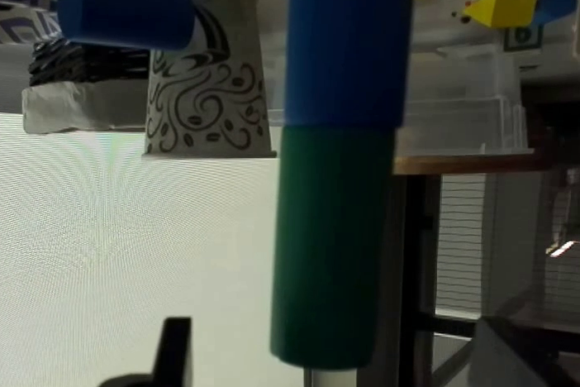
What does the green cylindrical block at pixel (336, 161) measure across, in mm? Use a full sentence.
The span of the green cylindrical block at pixel (336, 161) from edge to edge is 26 mm.

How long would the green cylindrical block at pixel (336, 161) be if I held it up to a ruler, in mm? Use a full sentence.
The real-world length of the green cylindrical block at pixel (336, 161) comes to approximately 59 mm.

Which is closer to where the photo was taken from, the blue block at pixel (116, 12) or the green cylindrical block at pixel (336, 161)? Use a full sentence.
Out of the blue block at pixel (116, 12) and the green cylindrical block at pixel (336, 161), closest to the camera is the green cylindrical block.

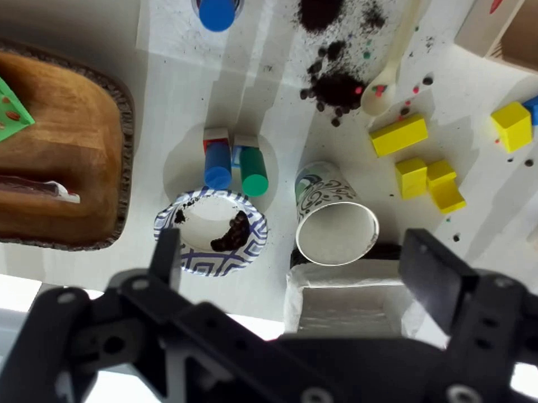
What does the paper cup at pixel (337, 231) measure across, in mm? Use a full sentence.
The span of the paper cup at pixel (337, 231) from edge to edge is 81 mm.

